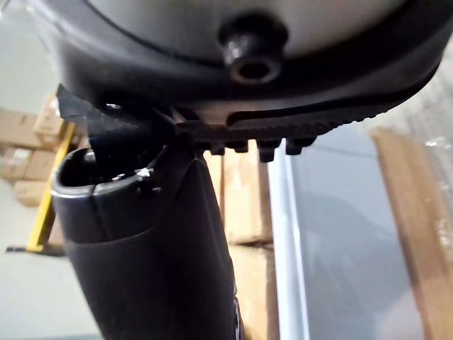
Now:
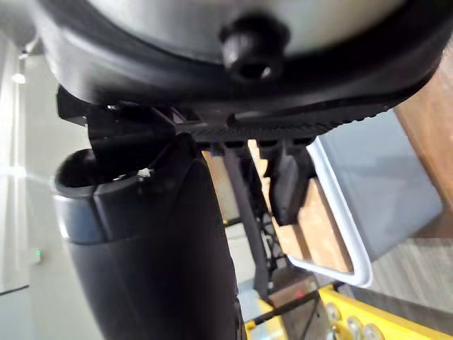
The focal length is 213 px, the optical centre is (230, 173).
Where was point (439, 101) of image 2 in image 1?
[414, 210]
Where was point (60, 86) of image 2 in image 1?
on the gripper
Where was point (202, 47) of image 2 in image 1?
moved
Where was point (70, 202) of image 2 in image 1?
moved
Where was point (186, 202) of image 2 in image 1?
on the gripper
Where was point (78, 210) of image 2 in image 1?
moved
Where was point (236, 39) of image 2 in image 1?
moved
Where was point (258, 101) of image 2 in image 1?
on the gripper
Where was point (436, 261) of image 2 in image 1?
out of view
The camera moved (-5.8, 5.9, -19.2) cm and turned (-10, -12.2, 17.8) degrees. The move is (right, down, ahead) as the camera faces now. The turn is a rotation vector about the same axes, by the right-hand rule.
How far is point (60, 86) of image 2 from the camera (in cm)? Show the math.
Same point in image 1: it moves with the camera, so can't triangulate
Estimated depth ≈ 6.2 cm
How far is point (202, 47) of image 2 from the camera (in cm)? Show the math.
Same point in image 1: it moved, so can't triangulate
Estimated depth ≈ 4.9 cm
